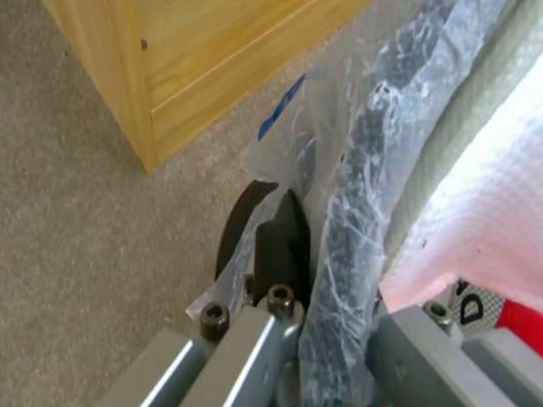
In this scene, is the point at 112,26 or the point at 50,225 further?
the point at 50,225

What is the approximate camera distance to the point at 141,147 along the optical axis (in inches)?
16.50

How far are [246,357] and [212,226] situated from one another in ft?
1.23

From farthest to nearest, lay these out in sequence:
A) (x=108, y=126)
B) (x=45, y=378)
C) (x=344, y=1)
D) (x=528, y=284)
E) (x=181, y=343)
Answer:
1. (x=344, y=1)
2. (x=108, y=126)
3. (x=45, y=378)
4. (x=528, y=284)
5. (x=181, y=343)

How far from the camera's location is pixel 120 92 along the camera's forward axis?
1.244 feet

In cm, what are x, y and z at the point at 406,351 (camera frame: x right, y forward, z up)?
(3.5, 8.5, -2.9)

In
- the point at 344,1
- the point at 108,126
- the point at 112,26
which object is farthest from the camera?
the point at 344,1

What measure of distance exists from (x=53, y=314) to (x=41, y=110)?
21.4 cm

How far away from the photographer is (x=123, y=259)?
410mm

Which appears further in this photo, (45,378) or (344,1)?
(344,1)

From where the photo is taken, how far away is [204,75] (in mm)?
409

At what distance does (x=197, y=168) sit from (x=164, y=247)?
9.6 cm

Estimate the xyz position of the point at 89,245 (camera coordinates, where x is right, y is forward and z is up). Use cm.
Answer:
(-22.6, 40.5, -3.9)

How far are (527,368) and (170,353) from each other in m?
0.08

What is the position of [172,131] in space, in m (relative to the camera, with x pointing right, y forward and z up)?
(-0.127, 0.431, 0.070)

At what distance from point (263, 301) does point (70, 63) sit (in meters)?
0.50

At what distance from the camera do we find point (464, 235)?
125 mm

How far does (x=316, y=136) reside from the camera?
0.12 metres

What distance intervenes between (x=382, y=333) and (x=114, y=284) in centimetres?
37.8

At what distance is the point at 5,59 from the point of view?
0.47m

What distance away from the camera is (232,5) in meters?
0.46

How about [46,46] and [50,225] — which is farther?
[46,46]

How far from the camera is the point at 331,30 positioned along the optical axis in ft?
1.97
